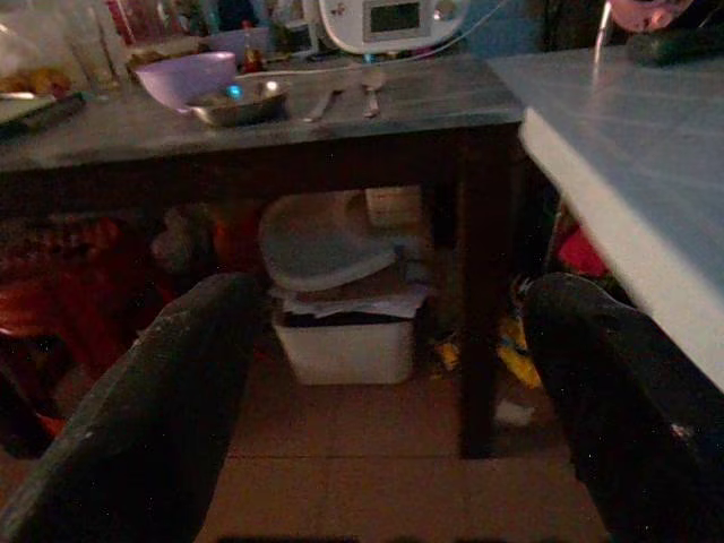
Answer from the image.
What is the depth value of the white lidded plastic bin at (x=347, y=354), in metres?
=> ~0.971 m
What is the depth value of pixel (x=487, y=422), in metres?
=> ~0.806 m
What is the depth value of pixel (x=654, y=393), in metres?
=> ~0.061 m
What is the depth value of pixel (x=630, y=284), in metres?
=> ~0.253 m
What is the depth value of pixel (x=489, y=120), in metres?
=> ~0.468 m
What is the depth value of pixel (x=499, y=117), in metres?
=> ~0.465 m
